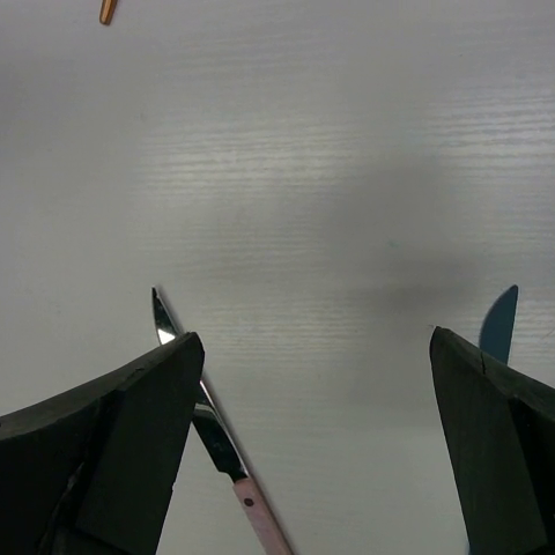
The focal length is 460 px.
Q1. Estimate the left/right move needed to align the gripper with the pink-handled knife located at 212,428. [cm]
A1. Left: 6.3 cm

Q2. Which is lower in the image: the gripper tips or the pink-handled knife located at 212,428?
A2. The pink-handled knife located at 212,428

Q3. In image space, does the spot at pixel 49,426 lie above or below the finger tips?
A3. Below

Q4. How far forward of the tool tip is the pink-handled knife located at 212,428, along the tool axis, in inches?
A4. 0.8 in

